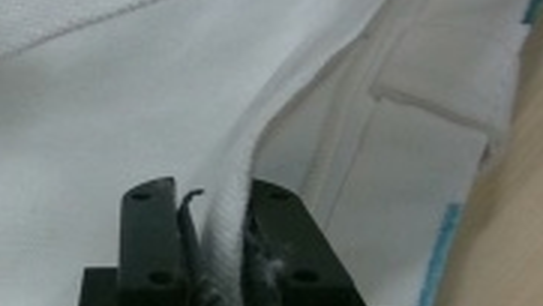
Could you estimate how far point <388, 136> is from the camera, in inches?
~6.0 inches
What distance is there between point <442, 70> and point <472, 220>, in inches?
~1.4 inches
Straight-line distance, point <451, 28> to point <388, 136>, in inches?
~1.3 inches
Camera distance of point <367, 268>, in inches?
~5.4 inches
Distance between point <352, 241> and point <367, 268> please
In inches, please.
~0.3 inches
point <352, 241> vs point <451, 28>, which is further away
point <451, 28>
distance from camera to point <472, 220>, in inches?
~5.8 inches
